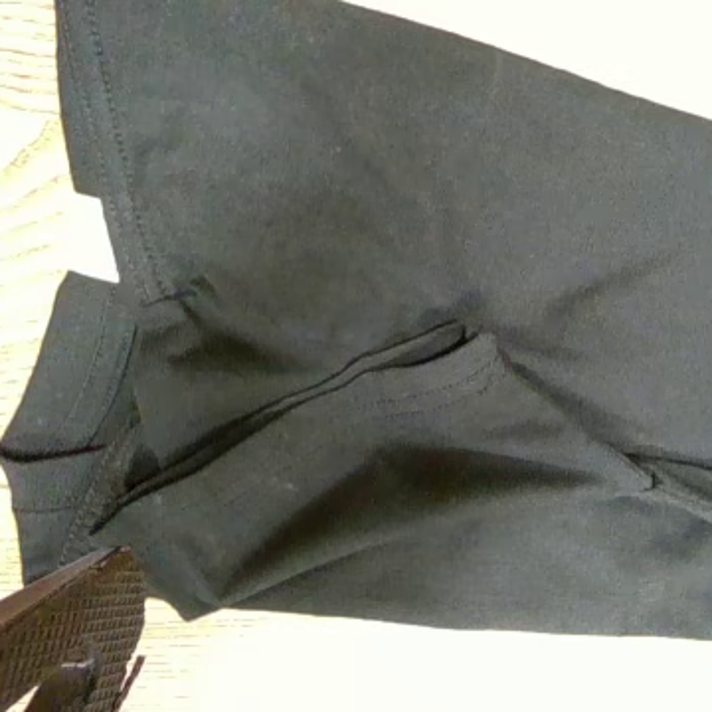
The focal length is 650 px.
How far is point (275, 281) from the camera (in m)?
0.24
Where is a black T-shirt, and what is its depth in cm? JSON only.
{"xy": [538, 353], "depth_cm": 24.6}
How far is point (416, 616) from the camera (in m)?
0.26
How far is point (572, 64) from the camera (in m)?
0.23
